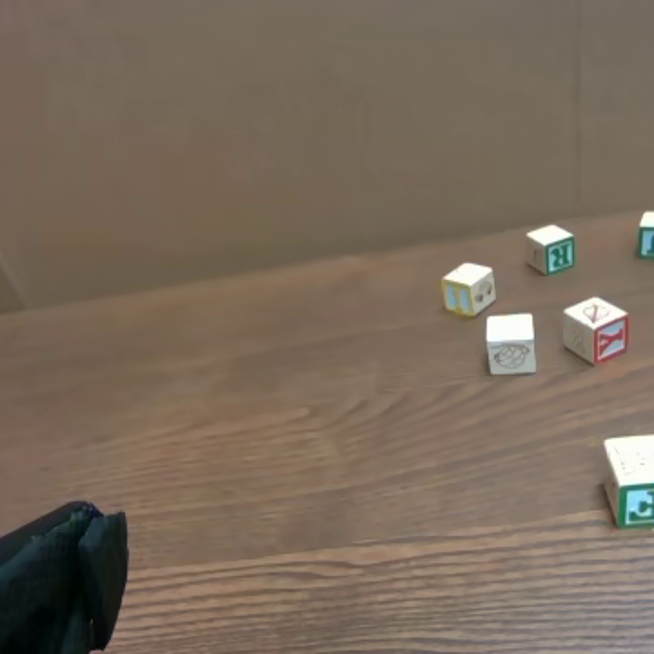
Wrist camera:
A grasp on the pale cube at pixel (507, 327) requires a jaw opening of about 3 centimetres.
